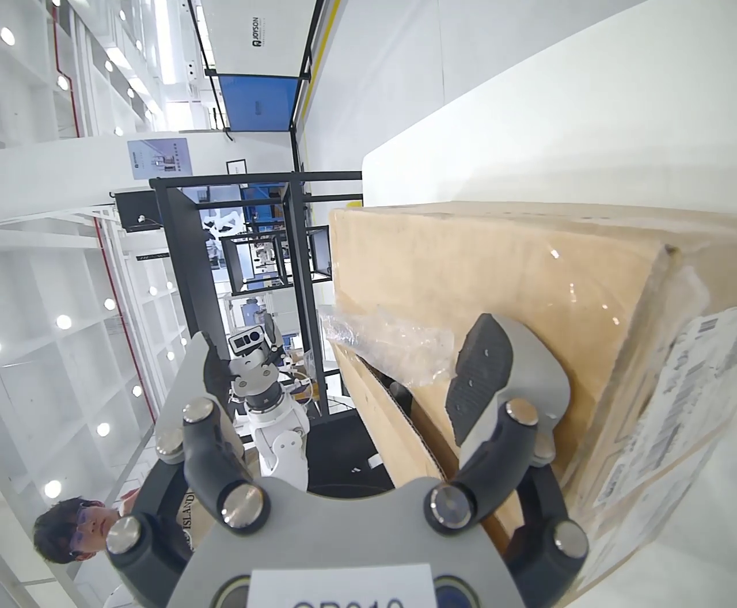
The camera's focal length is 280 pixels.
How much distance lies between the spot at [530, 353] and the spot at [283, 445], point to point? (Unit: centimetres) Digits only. 48.7
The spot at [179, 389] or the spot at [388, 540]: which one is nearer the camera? spot at [388, 540]
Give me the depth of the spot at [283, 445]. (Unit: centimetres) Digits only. 47.1
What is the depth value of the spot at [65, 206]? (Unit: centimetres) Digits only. 231.5
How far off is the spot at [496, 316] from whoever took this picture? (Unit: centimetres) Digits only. 9.5
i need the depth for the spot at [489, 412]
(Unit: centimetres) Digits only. 7.6
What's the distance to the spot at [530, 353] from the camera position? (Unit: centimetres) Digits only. 8.2
